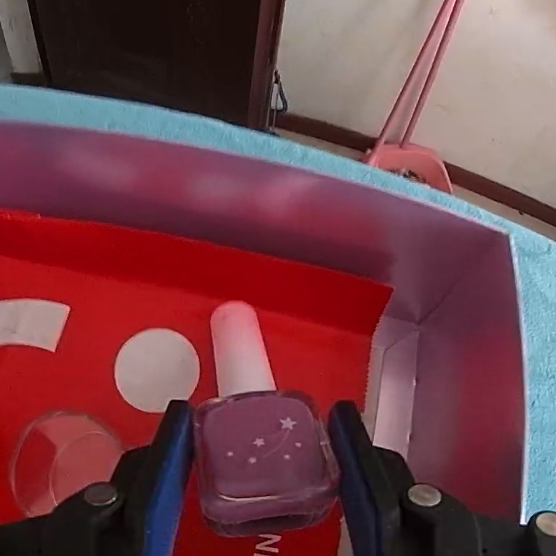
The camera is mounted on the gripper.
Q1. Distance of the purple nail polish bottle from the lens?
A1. 9.9 cm

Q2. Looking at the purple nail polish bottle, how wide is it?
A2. 3.1 cm

